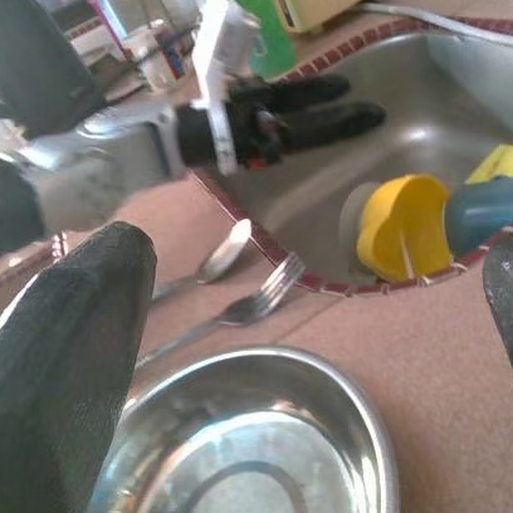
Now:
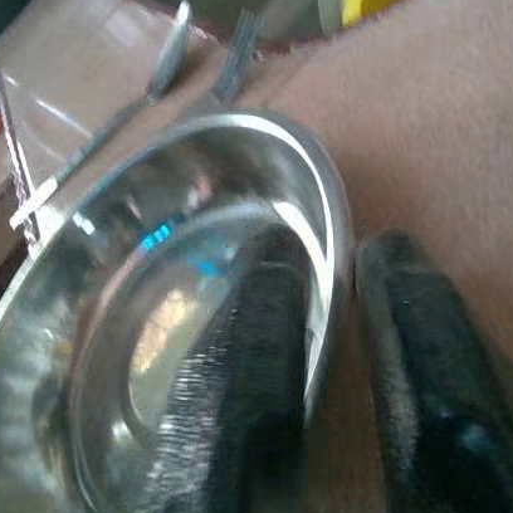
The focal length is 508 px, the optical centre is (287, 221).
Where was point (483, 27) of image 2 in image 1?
[455, 336]
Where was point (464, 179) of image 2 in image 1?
[424, 453]
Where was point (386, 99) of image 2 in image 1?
[383, 366]
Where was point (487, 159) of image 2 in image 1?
[441, 443]
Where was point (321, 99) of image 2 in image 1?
[337, 345]
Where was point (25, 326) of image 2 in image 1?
hidden
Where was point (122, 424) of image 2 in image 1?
out of view
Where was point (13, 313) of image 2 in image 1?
hidden
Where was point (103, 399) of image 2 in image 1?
out of view
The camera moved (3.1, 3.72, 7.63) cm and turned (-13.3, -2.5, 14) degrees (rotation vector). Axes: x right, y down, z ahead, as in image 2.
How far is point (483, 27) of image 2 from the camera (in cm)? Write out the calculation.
In image 1: (455, 336)
Lens distortion: small
Without the rotation = (455, 336) rotated by (13.3, 2.5, -14) degrees = (486, 172)
Shift in y = 172 - 27 = 145 px
Pixels from centre = 172 - 221 = -49 px
Depth = (focal length * move down - pixels from centre * move ahead) / shift = (508 * 3.72 - (-49) * 7.63) / 145 = (1889.76 - (-373.87)) / 145 = 2263.63 / 145 = 15.6 cm
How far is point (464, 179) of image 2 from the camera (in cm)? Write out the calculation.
In image 1: (424, 453)
Lens distortion: small
Without the rotation = (424, 453) rotated by (13.3, 2.5, -14) degrees = (474, 286)
Shift in y = 286 - 179 = 107 px
Pixels from centre = 286 - 221 = 65 px
Depth = (focal length * move down - pixels from centre * move ahead) / shift = (508 * 3.72 - 65 * 7.63) / 107 = (1889.76 - 495.95) / 107 = 1393.81 / 107 = 13.0 cm
